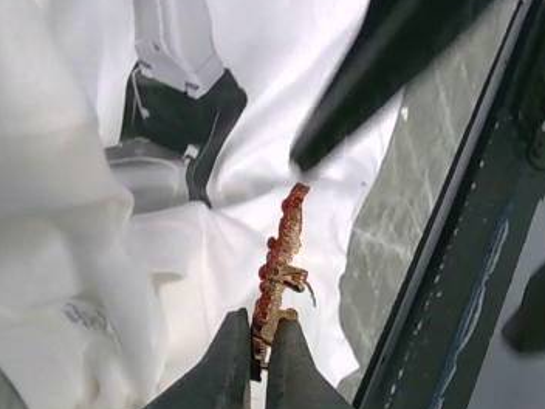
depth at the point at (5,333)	0.204 m
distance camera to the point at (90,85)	0.244 m
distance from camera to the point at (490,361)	0.527 m
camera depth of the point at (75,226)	0.177 m
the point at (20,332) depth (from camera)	0.217 m
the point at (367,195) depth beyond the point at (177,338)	0.121 m
